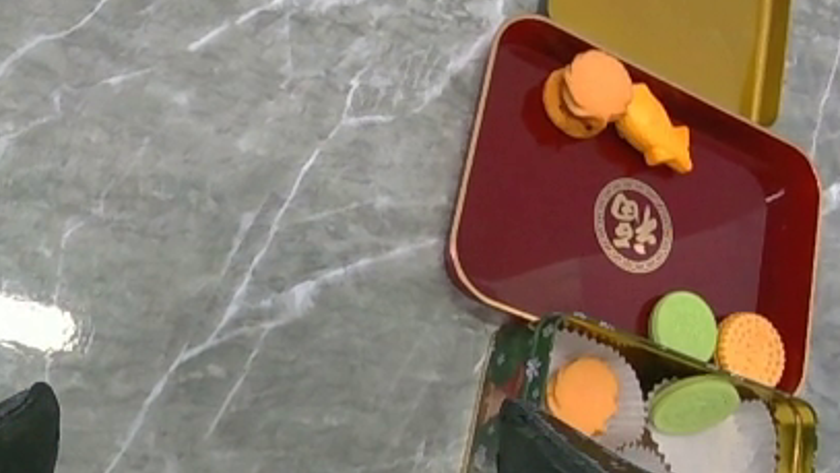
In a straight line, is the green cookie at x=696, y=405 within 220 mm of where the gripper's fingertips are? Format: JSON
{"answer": false}
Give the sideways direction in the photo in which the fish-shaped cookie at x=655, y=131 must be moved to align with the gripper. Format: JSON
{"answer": "left"}
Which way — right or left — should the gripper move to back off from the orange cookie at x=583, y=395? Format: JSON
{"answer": "left"}
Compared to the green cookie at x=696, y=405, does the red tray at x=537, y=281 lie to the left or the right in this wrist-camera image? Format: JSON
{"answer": "left"}
